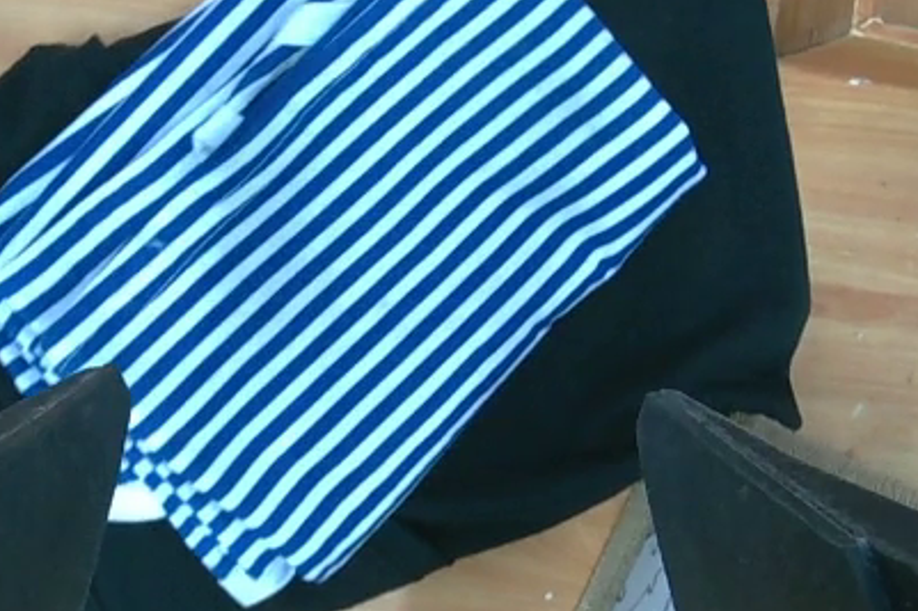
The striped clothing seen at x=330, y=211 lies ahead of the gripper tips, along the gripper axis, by 114 mm.
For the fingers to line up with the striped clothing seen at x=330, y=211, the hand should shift 18 mm left.
